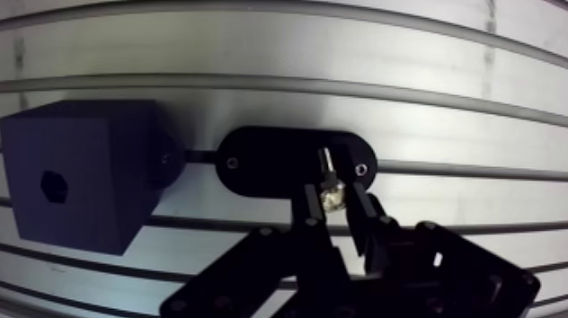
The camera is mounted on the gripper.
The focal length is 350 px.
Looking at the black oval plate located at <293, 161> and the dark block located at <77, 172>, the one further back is the black oval plate.
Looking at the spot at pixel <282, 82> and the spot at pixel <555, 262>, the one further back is the spot at pixel <555, 262>.
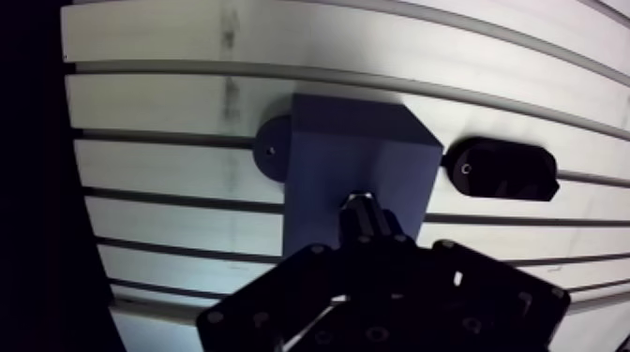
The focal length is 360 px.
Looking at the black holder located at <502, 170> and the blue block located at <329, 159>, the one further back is the black holder.
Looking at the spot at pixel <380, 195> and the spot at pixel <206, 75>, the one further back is the spot at pixel <206, 75>.
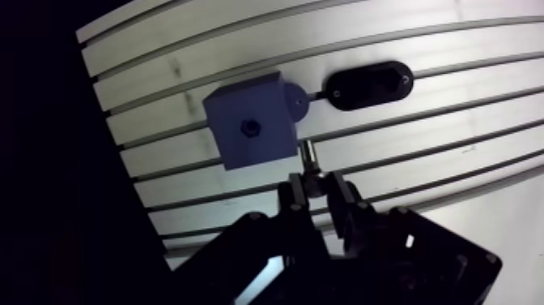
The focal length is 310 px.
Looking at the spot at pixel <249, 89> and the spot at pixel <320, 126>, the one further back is the spot at pixel <320, 126>.
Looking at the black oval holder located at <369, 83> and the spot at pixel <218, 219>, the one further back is the spot at pixel <218, 219>.
